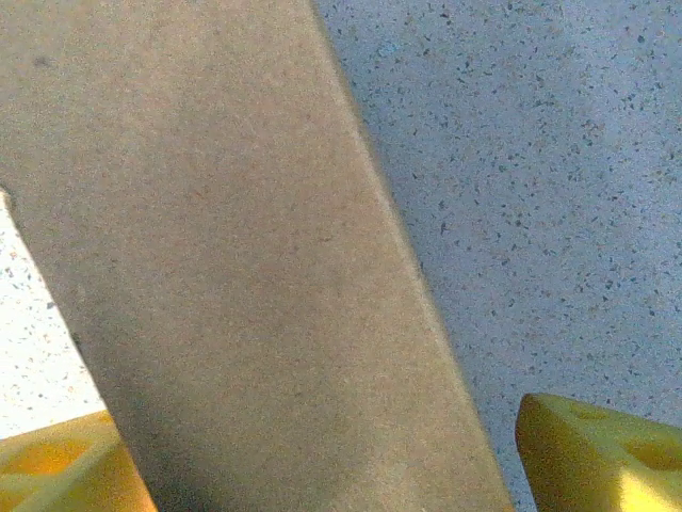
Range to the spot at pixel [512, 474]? About 231 millimeters
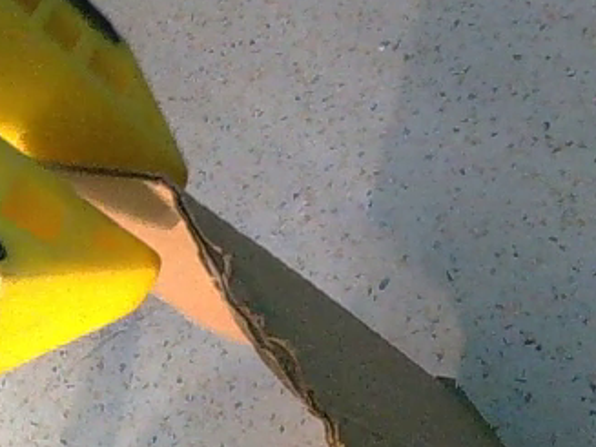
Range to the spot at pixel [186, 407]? About 305 millimeters
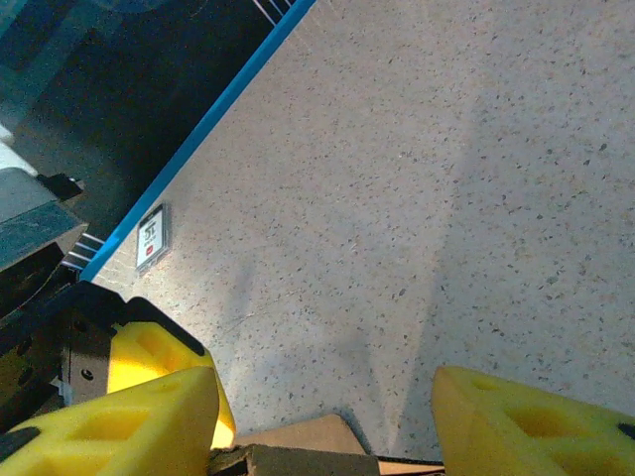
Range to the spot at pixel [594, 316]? About 186 millimeters
